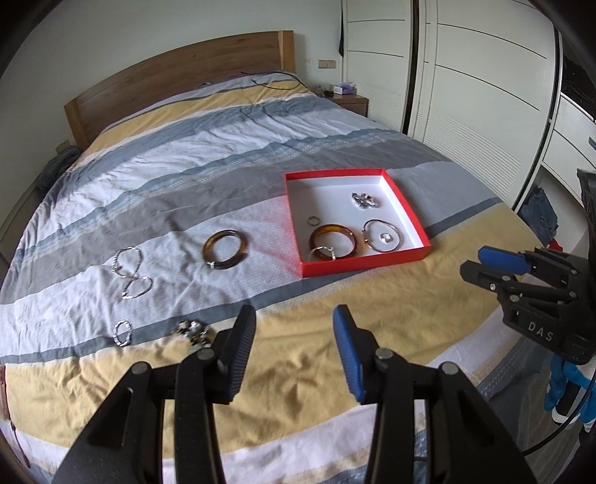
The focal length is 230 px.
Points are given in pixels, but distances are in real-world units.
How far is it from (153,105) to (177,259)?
4.312 feet

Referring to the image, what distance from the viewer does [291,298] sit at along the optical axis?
29.7 cm

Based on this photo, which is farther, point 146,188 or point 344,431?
point 146,188

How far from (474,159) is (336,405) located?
1343 millimetres

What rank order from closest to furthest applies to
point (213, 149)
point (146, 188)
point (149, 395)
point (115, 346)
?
1. point (149, 395)
2. point (115, 346)
3. point (146, 188)
4. point (213, 149)

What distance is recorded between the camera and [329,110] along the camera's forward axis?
2.893 feet

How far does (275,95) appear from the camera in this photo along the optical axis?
1.113m

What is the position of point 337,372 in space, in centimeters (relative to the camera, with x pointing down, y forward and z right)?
(13.8, 23.0, 4.8)

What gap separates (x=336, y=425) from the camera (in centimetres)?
18.4

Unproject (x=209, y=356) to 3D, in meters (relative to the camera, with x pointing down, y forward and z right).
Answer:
(0.039, 0.073, -0.031)

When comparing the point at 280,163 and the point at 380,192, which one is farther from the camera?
the point at 280,163

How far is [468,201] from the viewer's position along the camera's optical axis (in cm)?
41.1

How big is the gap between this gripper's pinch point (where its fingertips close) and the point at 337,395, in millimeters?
155

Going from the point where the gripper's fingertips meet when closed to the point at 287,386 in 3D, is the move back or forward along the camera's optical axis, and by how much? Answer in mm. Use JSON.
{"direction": "forward", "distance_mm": 90}

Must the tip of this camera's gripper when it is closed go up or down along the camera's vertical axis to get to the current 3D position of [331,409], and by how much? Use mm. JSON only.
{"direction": "down", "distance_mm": 137}

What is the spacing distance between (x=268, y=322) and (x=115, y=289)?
27.8cm

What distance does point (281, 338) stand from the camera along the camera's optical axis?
0.851 feet

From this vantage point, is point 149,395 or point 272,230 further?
point 272,230

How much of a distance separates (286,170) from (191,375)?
0.483 metres

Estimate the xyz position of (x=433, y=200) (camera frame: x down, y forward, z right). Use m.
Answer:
(-0.105, 0.409, 0.289)

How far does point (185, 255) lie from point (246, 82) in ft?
4.429

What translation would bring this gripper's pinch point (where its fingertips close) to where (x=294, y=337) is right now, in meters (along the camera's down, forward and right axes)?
(0.069, 0.129, 0.000)

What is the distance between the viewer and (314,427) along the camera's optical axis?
18.8 cm

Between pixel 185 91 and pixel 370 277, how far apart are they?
172.2 centimetres

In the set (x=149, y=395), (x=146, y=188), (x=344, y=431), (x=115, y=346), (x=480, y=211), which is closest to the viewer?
(x=149, y=395)

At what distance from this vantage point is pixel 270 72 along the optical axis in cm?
123.6

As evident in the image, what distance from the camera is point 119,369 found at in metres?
0.215
